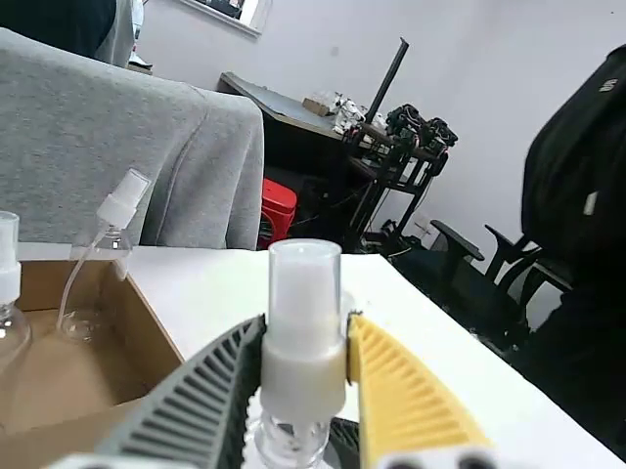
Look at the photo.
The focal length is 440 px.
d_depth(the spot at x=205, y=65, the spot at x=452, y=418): 2.6 m.
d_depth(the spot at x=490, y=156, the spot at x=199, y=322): 2.2 m.
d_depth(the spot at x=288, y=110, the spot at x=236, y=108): 2.0 m.
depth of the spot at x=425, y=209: 2.9 m.
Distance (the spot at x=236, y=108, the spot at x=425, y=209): 2.6 m.
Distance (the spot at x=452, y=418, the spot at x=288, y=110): 2.5 m.
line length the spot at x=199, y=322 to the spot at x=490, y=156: 2.6 m.
